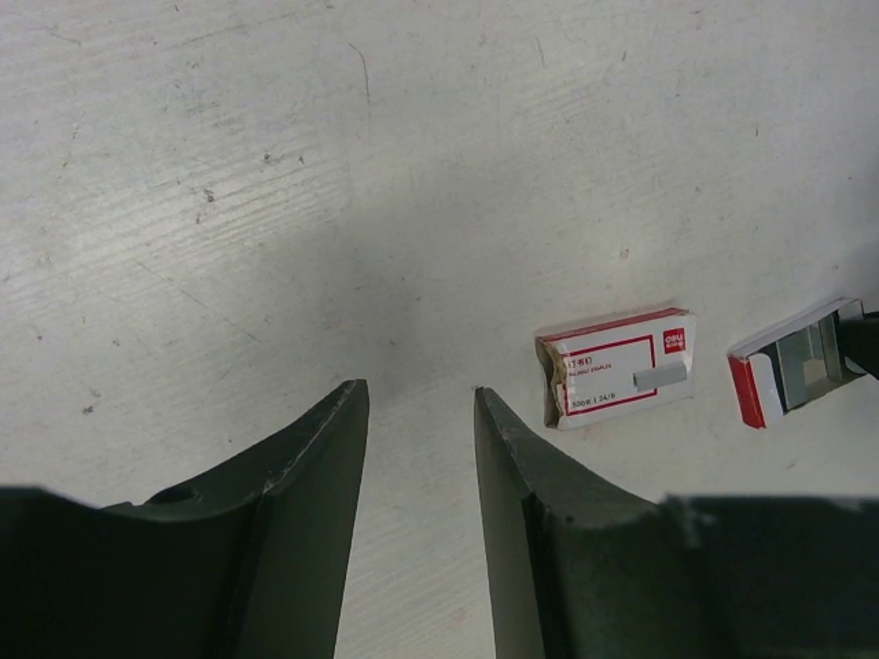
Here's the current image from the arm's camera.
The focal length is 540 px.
Would the red-and-white box seen at column 611, row 364 go between two walls 7 cm apart?

Yes

how long the red-and-white box seen at column 611, row 364 in real life
In cm, please. A rough figure will do. Leave out the unit.

6

